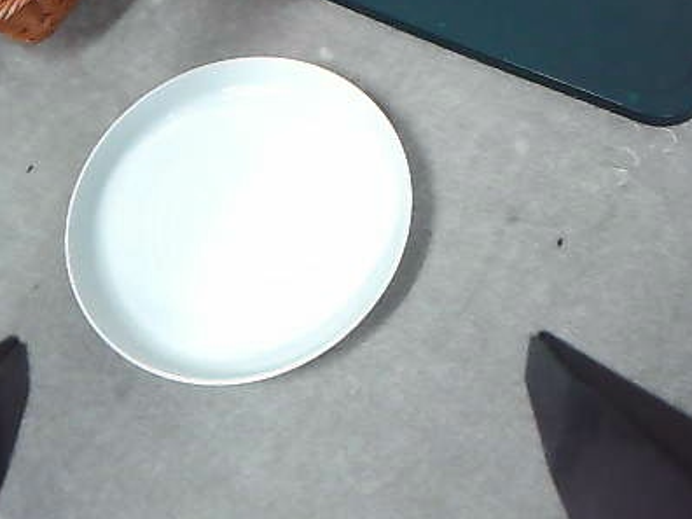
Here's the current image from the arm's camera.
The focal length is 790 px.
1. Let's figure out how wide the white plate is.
approx. 18.3 cm
